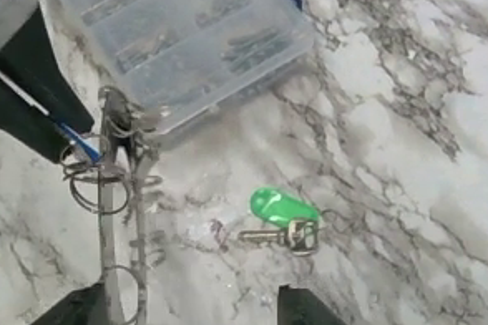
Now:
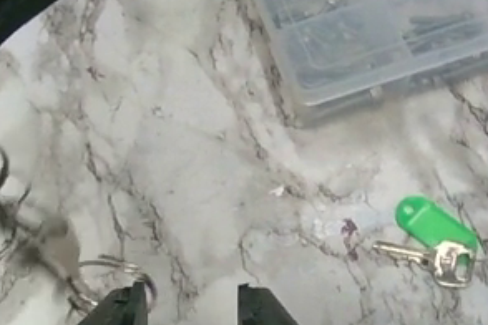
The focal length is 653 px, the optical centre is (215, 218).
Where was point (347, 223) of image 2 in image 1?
[214, 222]
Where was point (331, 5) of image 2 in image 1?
[162, 41]
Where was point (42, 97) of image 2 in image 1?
out of view
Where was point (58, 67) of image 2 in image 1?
out of view
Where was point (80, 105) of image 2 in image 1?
out of view
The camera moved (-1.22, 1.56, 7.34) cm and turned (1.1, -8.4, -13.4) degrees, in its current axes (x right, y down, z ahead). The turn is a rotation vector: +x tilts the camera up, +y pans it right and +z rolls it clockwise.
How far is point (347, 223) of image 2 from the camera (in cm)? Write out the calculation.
Match in image 1: (214, 222)
Lens distortion: small
Without the rotation = (214, 222) rotated by (-1.1, 8.4, 13.4) degrees = (307, 245)
Disparity in x = 307 - 347 = -40 px
Pixels from centre = 307 - 215 = 92 px
Depth = (focal length * move right - pixels from centre * move ahead) / disparity = (653 * (-1.22) - 92 * 7.34) / (-40) = (-796.66 - 675.28) / (-40) = -1471.94 / (-40) = 36.8 cm
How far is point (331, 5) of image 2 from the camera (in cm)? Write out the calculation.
Match in image 1: (162, 41)
Lens distortion: small
Without the rotation = (162, 41) rotated by (-1.1, 8.4, 13.4) degrees = (298, 57)
Disparity in y = 57 - 5 = 52 px
Pixels from centre = 57 - 218 = -161 px
Depth = (focal length * move down - pixels from centre * move ahead) / disparity = (653 * 1.56 - (-161) * 7.34) / 52 = (1018.68 - (-1181.74)) / 52 = 2200.42 / 52 = 42.3 cm
